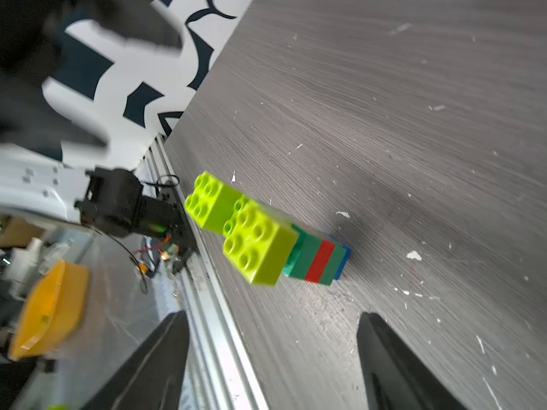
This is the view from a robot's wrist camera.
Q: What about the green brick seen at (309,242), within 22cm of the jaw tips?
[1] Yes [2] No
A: 1
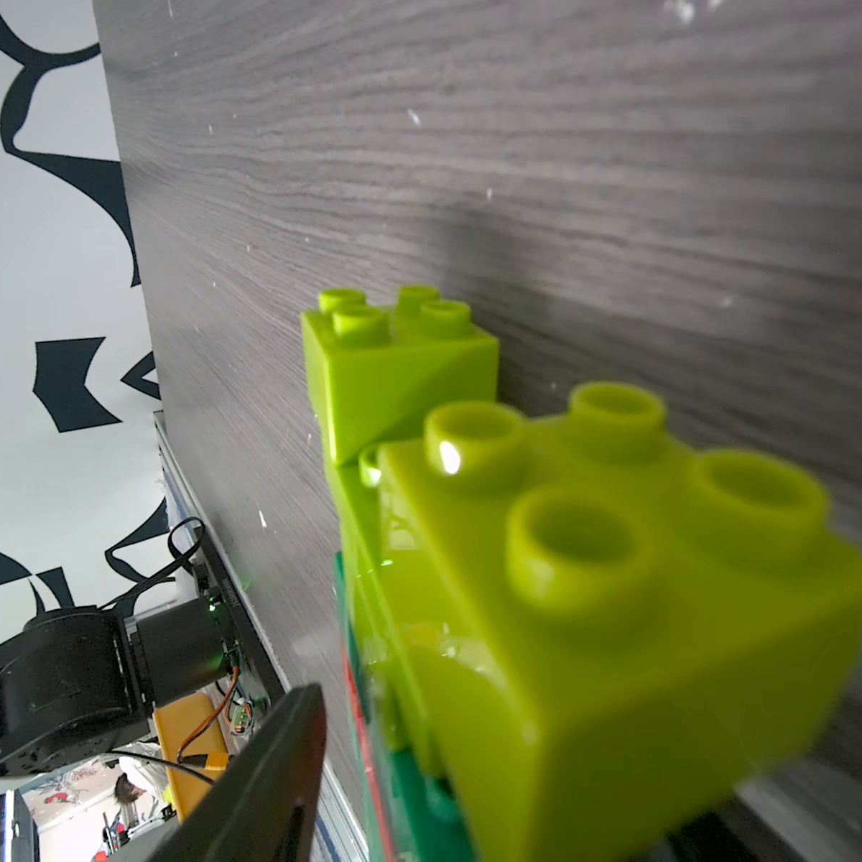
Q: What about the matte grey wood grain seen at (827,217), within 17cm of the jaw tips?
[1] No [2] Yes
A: 2
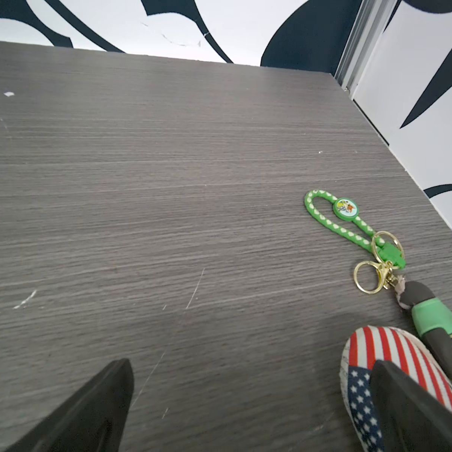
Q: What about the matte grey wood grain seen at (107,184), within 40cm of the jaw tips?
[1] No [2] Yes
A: 2
